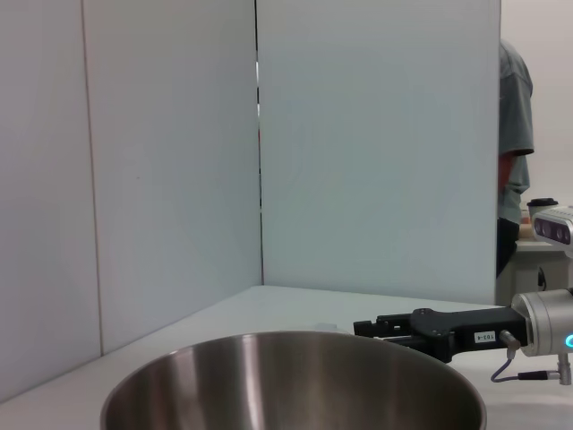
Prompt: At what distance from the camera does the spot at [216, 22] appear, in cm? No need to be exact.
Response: Around 88 cm

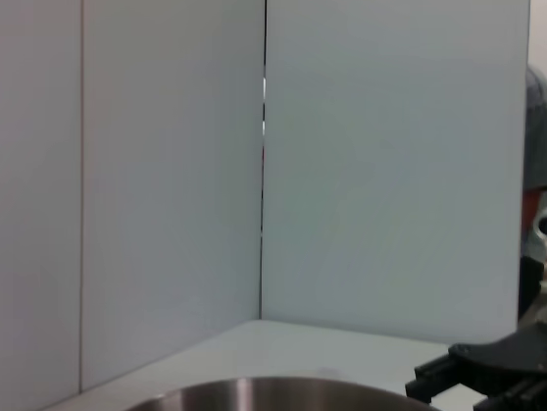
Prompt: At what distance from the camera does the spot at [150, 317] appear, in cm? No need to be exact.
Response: Around 76 cm

